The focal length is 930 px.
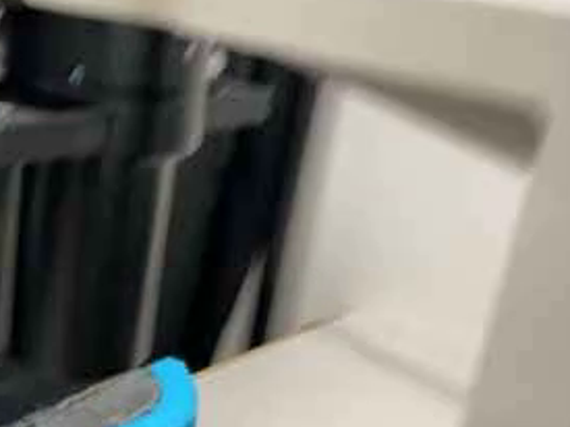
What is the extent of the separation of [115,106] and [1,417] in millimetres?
200

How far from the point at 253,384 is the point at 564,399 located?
730 millimetres

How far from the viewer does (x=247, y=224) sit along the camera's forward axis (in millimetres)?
1117

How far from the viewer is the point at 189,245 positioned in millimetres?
1134

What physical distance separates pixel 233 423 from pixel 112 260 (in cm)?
58.6

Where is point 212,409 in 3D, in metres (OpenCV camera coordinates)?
(-0.065, 0.177, 0.832)

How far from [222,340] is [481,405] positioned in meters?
0.997

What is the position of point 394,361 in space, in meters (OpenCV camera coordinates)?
(0.117, 0.159, 1.011)

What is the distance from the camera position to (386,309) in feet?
3.567

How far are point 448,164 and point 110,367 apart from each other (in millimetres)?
800

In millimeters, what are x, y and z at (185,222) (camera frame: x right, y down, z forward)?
(-119, 11, 1110)

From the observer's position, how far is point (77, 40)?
0.757 feet

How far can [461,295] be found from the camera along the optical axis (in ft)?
3.404

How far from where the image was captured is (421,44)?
0.621ft

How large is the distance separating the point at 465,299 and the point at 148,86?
2.759 ft

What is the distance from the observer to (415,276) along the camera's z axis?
106.4cm

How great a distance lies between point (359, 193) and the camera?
108.7 cm

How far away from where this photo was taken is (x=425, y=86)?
19.2 cm
